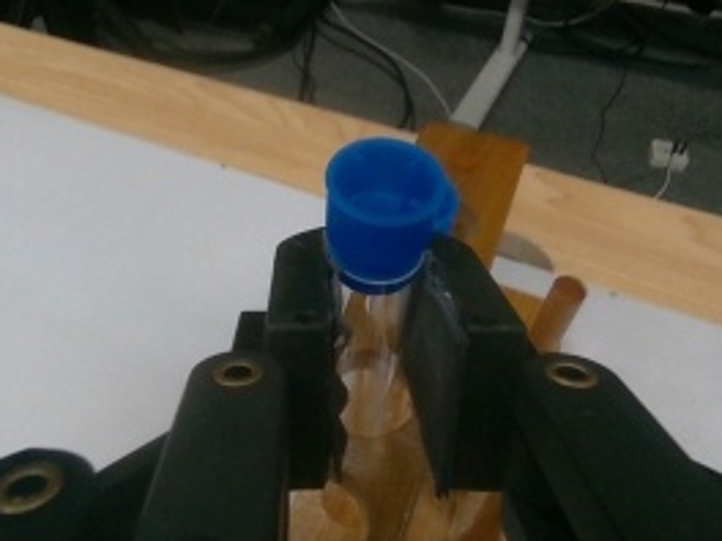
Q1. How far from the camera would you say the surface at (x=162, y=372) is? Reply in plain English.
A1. The surface at (x=162, y=372) sits about 0.23 m away.

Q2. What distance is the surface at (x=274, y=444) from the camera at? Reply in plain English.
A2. Approximately 0.06 m.

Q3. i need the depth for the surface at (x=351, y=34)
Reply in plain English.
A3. The camera is 1.70 m from the surface at (x=351, y=34).

